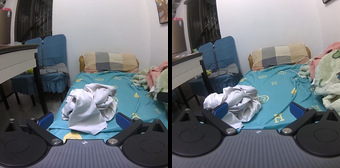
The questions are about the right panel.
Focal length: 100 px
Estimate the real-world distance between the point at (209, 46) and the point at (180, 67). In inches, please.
37 inches

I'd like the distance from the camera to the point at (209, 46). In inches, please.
54 inches

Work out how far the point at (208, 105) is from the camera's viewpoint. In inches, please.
13 inches

